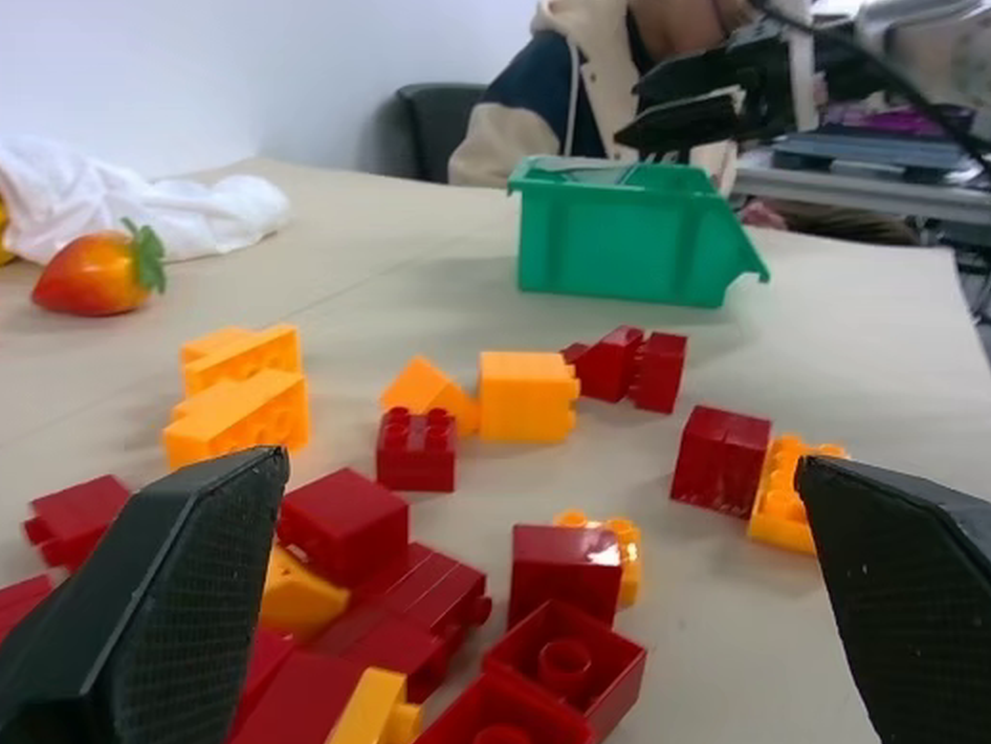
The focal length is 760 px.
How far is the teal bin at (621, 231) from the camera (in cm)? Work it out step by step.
True size ~ 16.1 cm
Opposite edges: (520, 225), (749, 240)
Size in the image = sqrt((749 - 520)**2 + (240 - 225)**2) = 229 px
Distance = focal length * true size / size in the image = 760 * 16.1 / 229 = 53.4 cm
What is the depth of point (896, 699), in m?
0.08
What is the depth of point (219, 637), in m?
0.08
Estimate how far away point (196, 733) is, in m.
0.07
